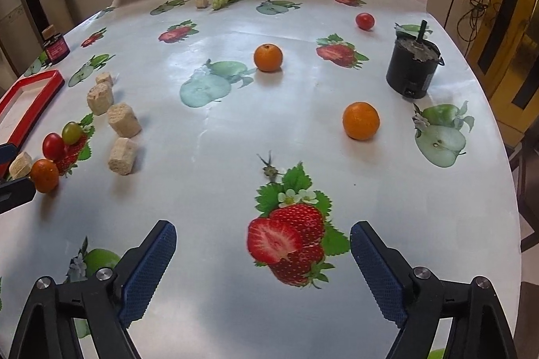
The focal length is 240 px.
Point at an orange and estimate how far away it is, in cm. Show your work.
Position in the image: (361, 121)
Opposite edges: (361, 101), (361, 141)
Size in the image = 141 − 101 = 40 px
True size ≈ 3.5 cm
Distance = focal length × true size ÷ size in the image = 240 × 3.5 ÷ 40 = 21.0 cm
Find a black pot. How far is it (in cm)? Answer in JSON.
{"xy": [413, 68], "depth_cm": 21.8}
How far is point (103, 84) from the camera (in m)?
0.248
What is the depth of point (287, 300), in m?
0.141
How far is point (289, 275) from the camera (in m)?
0.150
